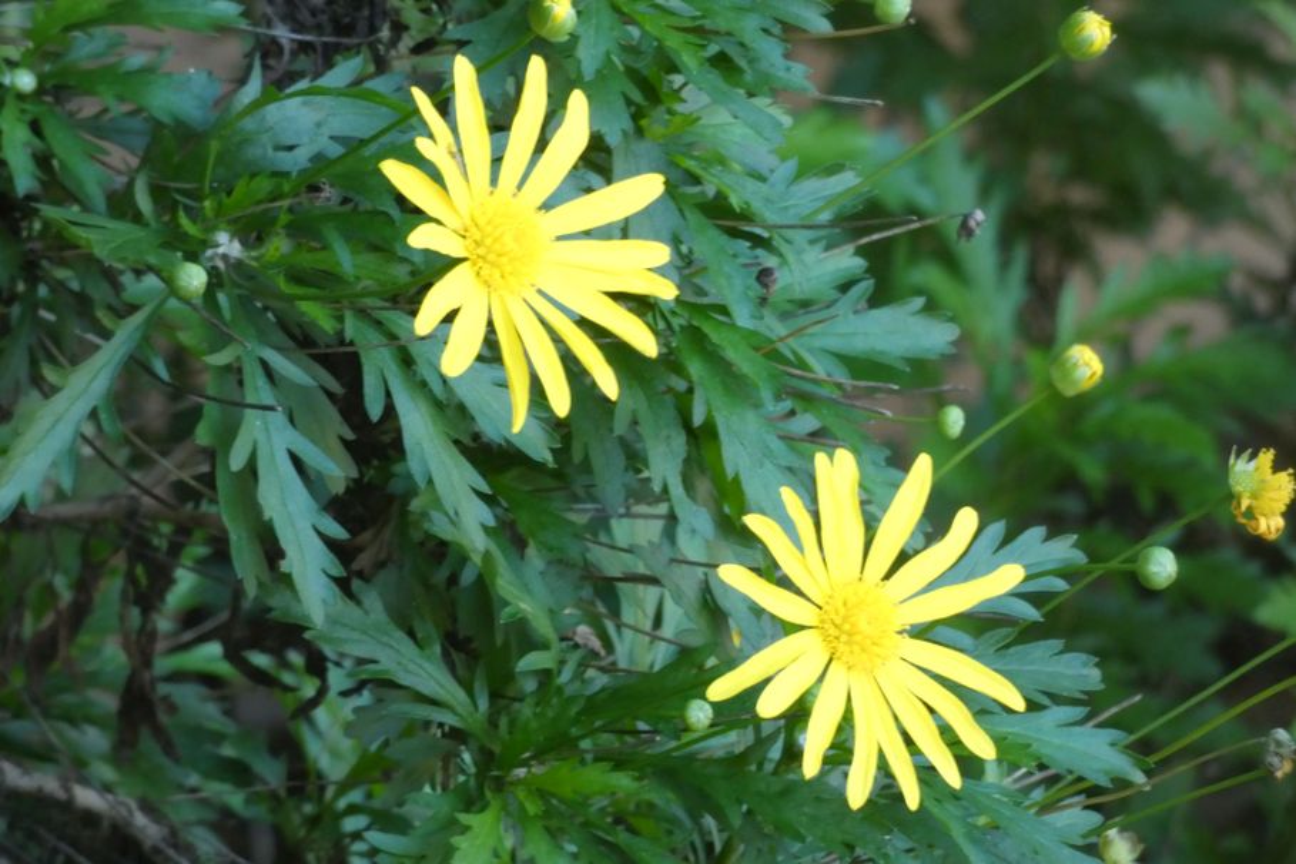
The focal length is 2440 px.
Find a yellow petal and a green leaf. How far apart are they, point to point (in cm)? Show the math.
Yellow petal: pixel (612, 280), depth ≈ 34.4 cm
Green leaf: pixel (288, 495), depth ≈ 36.3 cm
Offset in the image plane ≈ 5.7 cm
Depth offset = 36.3 − 34.4 = 1.9 cm
Distance = √(offset in the image plane² + depth offset²) = √(5.7² + 1.9²) = 6.0 cm
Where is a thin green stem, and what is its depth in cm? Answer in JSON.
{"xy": [937, 137], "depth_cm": 38.3}
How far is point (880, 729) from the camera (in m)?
0.353
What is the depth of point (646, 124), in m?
0.378
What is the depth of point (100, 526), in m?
0.463
